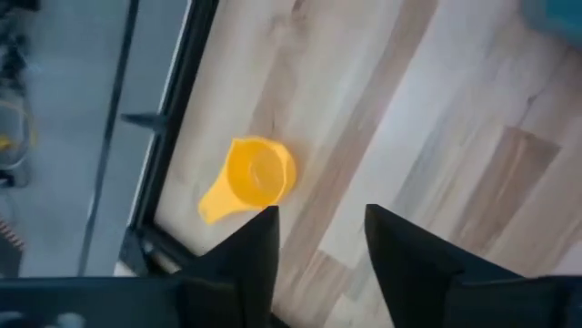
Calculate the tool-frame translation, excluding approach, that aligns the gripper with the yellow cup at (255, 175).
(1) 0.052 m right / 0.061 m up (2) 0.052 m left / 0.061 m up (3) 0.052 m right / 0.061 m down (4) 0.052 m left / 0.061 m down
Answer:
(4) 0.052 m left / 0.061 m down
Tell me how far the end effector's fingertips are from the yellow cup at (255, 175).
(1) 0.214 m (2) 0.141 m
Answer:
(1) 0.214 m
